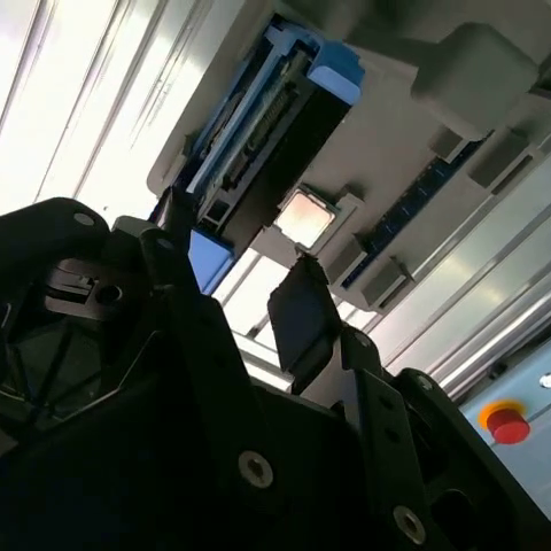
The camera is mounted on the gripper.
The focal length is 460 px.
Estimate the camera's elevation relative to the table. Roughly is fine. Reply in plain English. The camera is 12 inches above the table.
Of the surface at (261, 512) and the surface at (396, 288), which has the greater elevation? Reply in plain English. The one that's higher is the surface at (261, 512).
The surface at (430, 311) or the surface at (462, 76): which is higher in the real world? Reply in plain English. The one that's higher is the surface at (462, 76).
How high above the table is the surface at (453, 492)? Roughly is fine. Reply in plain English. The surface at (453, 492) is 10 inches above the table.
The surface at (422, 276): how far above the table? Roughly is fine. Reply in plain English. Relative to the table, the height of the surface at (422, 276) is 0 inches.
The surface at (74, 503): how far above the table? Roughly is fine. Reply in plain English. Relative to the table, the height of the surface at (74, 503) is 11 inches.
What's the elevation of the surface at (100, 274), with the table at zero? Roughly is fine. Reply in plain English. Relative to the table, the height of the surface at (100, 274) is 9 inches.
